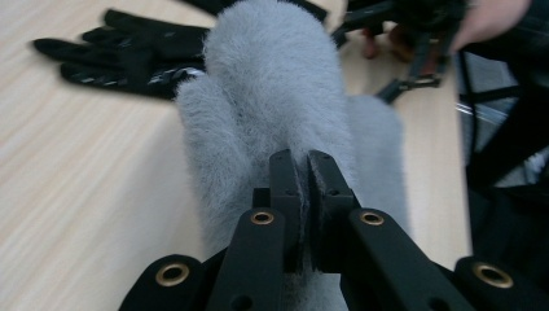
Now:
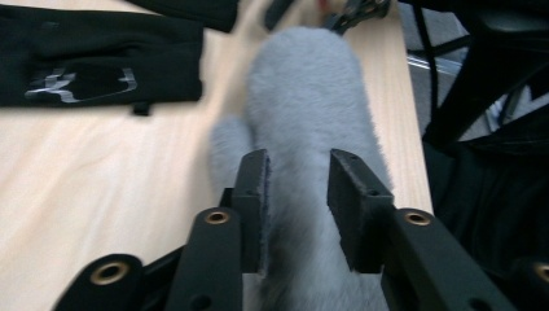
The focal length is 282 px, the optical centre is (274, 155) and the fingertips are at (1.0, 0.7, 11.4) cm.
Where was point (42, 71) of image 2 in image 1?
[161, 69]
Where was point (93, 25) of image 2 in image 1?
[200, 37]
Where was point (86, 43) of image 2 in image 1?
[195, 50]
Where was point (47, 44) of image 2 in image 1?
[166, 49]
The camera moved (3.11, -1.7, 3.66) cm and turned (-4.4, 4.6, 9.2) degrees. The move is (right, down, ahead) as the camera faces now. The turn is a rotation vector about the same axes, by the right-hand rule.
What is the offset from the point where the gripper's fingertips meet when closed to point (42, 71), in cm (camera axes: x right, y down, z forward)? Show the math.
Same point in image 1: (161, 69)
Lens distortion: small
With the camera's turn undone = (161, 69) rotated by (4.4, -4.6, -9.2) degrees = (115, 63)
Shift in x = 115 - 42 = 73 px
Pixels from centre = 115 - 274 = -159 px
Depth = (focal length * move right - pixels from centre * move ahead) / shift = (282 * 3.11 - (-159) * 3.66) / 73 = (877.02 - (-581.94)) / 73 = 1458.96 / 73 = 20.0 cm
Right of the camera: about -16.7 cm
Down from the camera: about -6.0 cm
Offset = (right, down, depth) - fingertips = (-16.7, -6.0, 20.0) - (1.0, 0.7, 11.4) = (-17.7, -6.7, 8.6) cm
Between the fingers? no
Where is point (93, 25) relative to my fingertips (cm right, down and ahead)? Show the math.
Same point in image 1: (200, 37)
Lens distortion: small
With the camera's turn undone = (200, 37) rotated by (4.4, -4.6, -9.2) degrees = (151, 23)
Shift in x = 151 - 93 = 58 px
Pixels from centre = 151 - 274 = -123 px
Depth = (focal length * move right - pixels from centre * move ahead) / shift = (282 * 3.11 - (-123) * 3.66) / 58 = (877.02 - (-450.18)) / 58 = 1327.2 / 58 = 22.9 cm
Right of the camera: about -14.9 cm
Down from the camera: about -10.7 cm
Offset = (right, down, depth) - fingertips = (-14.9, -10.7, 22.9) - (1.0, 0.7, 11.4) = (-15.9, -11.4, 11.5) cm
Between the fingers? no
